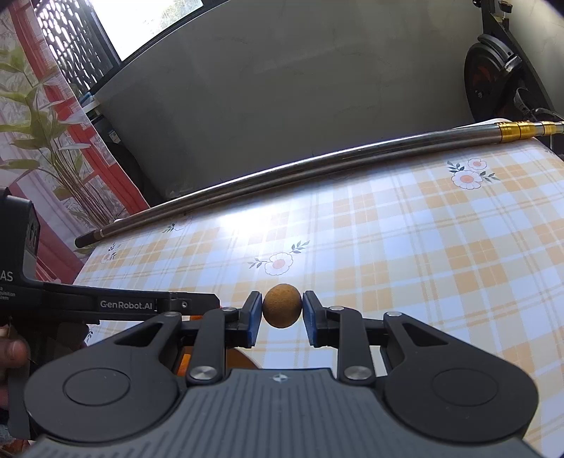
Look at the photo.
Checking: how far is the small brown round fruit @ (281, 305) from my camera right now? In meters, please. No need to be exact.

It's about 0.13 meters away.

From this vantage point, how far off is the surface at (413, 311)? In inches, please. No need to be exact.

It's 7 inches away.

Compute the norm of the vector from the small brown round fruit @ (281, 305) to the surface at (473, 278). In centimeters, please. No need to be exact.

Around 16 centimeters, point to point.

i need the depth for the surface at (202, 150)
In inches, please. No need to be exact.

It's about 57 inches away.

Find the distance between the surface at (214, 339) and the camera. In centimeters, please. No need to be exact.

It's 7 centimeters away.

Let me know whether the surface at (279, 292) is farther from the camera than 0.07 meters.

Yes

